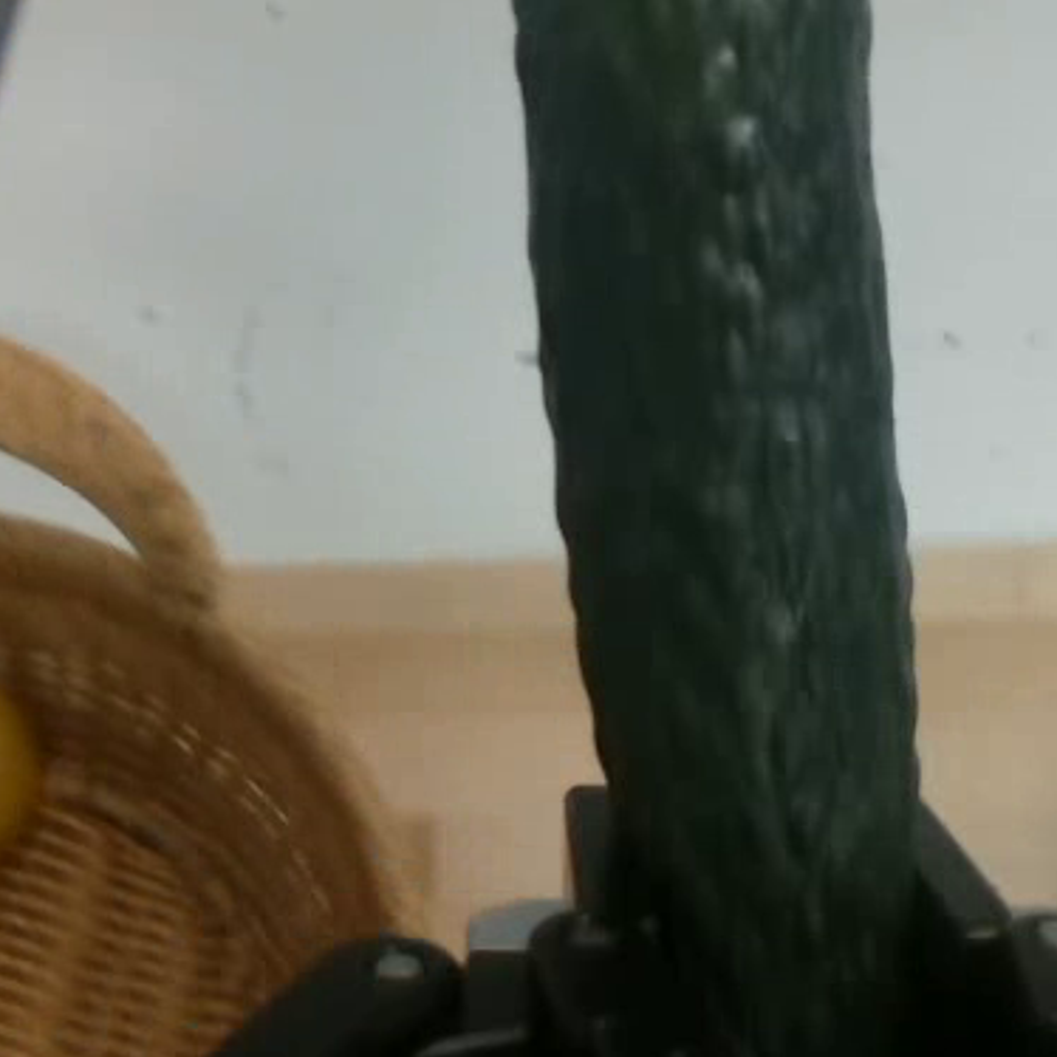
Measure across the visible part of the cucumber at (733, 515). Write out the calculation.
Physical size ≈ 2.9 cm
Edges: (560, 527), (901, 505)
Size in pixels = √((901 - 560)² + (527 - 505)²) = 342 px
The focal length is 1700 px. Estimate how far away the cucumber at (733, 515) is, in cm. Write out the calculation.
Distance = focal length × physical size / size in pixels = 1700 × 2.9 / 342 = 14.4 cm
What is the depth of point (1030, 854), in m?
0.398
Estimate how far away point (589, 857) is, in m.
0.150
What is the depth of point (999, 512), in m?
0.431
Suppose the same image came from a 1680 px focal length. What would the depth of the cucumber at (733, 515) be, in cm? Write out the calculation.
Distance = focal length × physical size / size in pixels = 1680 × 2.9 / 342 = 14.2 cm
